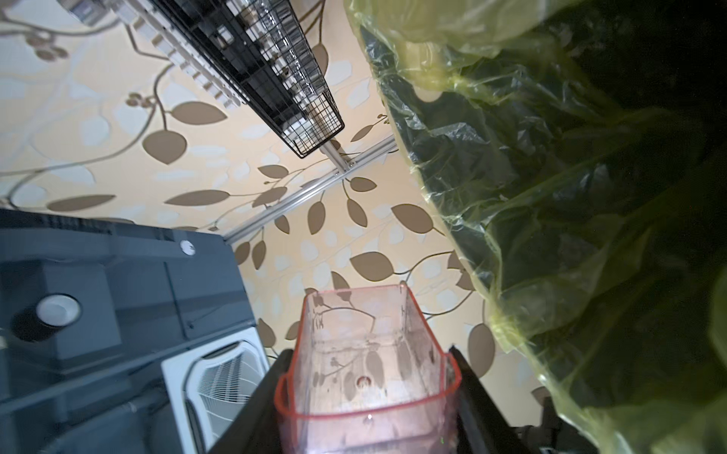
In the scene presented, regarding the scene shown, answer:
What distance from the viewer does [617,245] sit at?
0.124 metres

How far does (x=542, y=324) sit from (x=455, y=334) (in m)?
0.744

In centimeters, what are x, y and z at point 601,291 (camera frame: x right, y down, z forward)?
(11.2, 3.1, 12.3)

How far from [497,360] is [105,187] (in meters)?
1.067

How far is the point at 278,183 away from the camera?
2.735 feet

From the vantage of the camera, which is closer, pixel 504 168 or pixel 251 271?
pixel 504 168

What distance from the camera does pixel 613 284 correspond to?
12.1 centimetres

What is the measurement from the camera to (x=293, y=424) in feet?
0.209

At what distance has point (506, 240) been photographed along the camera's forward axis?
149mm

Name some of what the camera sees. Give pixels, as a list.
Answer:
- clear tray (366, 373)

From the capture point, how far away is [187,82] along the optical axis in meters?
0.417

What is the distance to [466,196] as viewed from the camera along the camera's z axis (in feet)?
0.561

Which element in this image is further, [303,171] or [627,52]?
[303,171]

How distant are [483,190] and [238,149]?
60.6 centimetres

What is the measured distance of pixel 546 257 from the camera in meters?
0.137

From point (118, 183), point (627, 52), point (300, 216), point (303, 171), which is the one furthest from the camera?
point (300, 216)

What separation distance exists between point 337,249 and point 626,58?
828 mm

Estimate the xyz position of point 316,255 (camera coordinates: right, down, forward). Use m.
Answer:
(-0.195, 0.112, 0.937)
